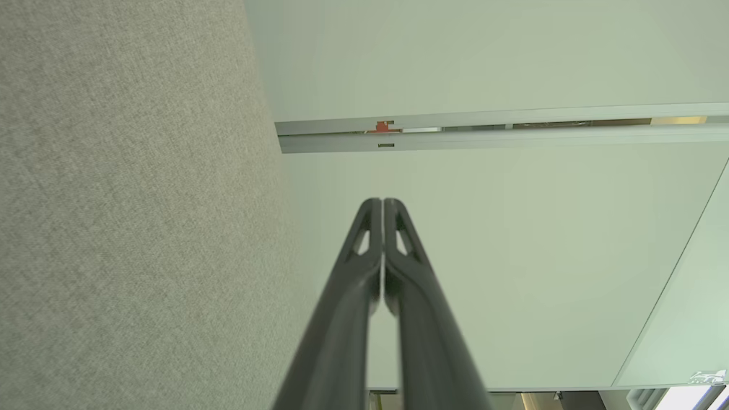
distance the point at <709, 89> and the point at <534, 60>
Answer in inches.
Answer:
13.8 inches
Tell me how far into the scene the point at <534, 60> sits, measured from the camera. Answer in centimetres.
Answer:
62.8 centimetres
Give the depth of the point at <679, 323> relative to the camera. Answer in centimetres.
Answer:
97.3 centimetres
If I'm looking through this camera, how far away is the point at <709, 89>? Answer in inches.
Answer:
24.7 inches
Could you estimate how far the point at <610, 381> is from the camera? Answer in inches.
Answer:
45.7 inches
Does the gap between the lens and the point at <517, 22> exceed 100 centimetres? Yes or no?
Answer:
no
